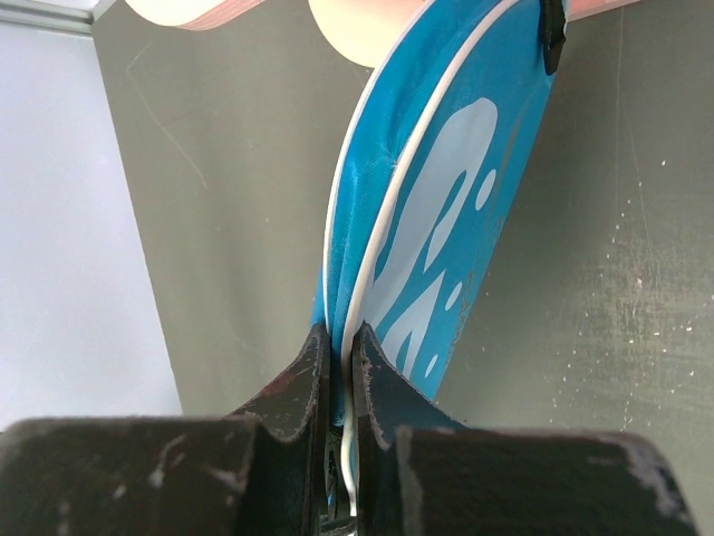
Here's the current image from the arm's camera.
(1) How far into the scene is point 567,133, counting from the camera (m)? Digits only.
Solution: 0.281
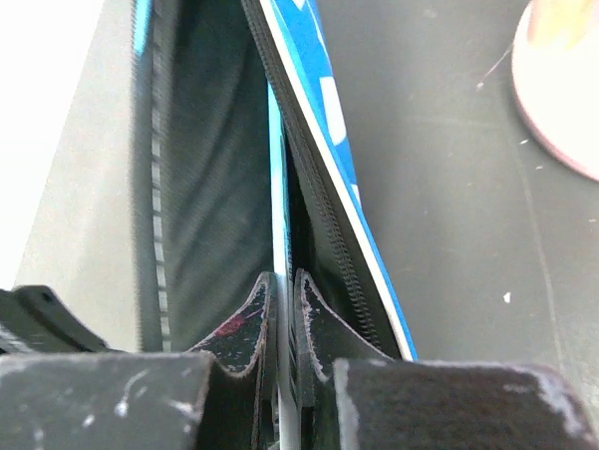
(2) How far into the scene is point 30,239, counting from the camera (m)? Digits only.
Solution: 0.473
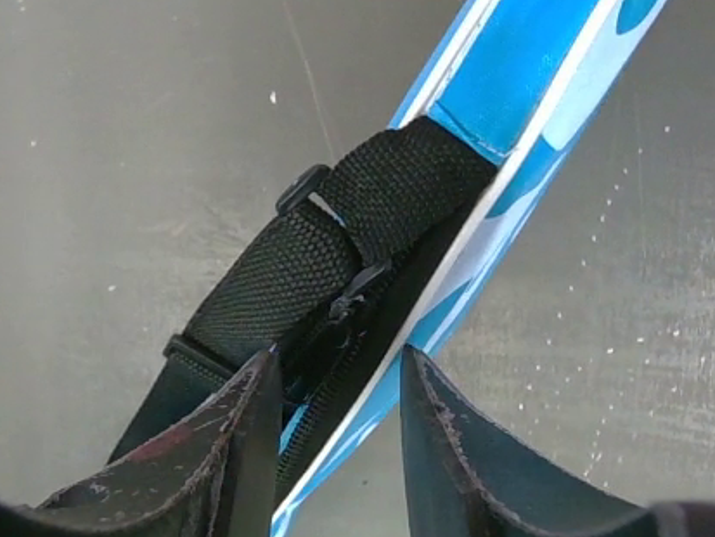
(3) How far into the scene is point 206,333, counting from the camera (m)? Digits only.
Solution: 0.143
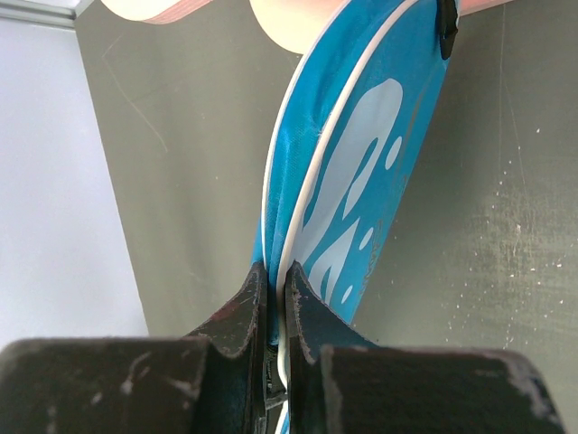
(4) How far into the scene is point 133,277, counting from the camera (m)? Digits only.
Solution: 0.819
